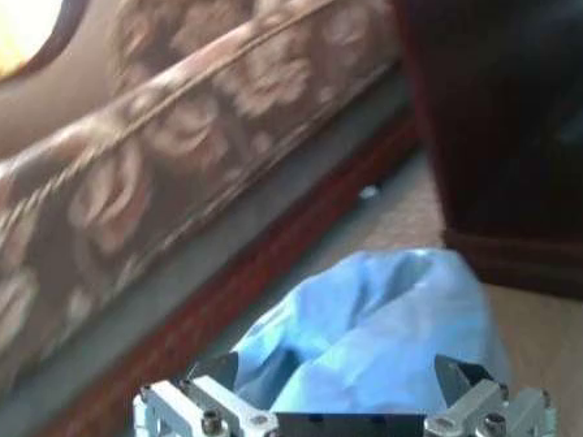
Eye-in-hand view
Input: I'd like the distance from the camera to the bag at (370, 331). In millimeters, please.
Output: 283 mm
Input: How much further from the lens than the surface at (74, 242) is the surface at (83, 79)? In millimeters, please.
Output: 841 mm
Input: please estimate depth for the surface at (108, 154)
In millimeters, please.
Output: 735 mm
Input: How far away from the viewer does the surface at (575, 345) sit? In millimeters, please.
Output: 558 mm
